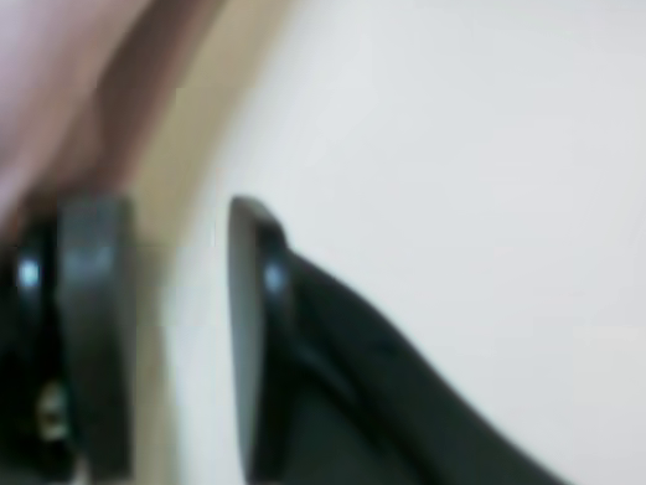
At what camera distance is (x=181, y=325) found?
127mm

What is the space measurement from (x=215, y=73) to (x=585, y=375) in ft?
0.31

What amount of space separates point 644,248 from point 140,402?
104mm

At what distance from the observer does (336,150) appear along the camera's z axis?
0.442ft

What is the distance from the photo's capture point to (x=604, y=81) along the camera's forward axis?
14.9cm

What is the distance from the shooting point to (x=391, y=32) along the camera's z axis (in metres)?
0.14

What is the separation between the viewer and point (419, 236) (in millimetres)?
139

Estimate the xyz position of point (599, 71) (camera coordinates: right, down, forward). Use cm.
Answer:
(5.1, -3.3, 14.9)

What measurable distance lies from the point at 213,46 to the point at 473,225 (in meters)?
0.06

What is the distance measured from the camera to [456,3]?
0.14 metres

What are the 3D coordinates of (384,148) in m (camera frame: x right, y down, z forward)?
(0.011, -0.018, 0.137)

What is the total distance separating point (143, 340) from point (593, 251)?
90mm

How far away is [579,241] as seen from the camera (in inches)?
5.82

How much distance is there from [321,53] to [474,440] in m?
0.09

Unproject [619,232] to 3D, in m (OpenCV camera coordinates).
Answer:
(0.057, -0.001, 0.150)

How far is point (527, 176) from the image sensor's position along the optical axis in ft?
0.48

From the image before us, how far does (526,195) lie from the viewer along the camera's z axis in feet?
0.48
